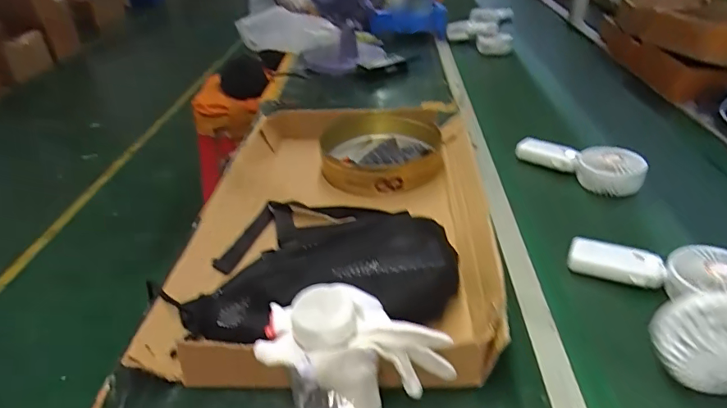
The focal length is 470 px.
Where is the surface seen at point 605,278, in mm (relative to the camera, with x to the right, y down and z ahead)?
(276, 85, 533)

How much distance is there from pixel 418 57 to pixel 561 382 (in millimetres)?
869

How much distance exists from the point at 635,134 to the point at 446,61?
456 millimetres

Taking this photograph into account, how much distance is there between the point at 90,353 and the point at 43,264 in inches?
14.42

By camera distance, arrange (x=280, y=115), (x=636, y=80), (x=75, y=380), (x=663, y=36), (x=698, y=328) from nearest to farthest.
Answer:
(x=698, y=328) → (x=280, y=115) → (x=663, y=36) → (x=636, y=80) → (x=75, y=380)

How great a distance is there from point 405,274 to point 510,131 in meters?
0.892

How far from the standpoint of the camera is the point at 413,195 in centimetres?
68.4

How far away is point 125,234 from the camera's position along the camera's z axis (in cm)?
164.3

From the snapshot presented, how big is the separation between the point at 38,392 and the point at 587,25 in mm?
1975

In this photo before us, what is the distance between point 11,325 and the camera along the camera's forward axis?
1.365 meters

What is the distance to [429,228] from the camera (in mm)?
511

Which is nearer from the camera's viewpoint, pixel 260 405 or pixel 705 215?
pixel 260 405

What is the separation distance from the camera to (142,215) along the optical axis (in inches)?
66.32

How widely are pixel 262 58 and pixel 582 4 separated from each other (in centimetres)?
99.5

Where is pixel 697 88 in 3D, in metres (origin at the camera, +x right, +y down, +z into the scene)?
(0.639, -0.222, 0.892)

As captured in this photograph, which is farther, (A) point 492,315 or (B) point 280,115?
(B) point 280,115

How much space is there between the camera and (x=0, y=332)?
1342 millimetres

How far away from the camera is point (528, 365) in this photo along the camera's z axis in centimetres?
42.8

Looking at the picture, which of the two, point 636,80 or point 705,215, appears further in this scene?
point 636,80

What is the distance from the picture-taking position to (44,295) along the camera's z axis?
1445mm

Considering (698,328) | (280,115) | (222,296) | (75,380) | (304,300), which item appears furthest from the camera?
(75,380)

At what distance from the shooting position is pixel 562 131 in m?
1.221

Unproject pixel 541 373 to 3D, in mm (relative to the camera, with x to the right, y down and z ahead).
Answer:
(161, 154, 424)
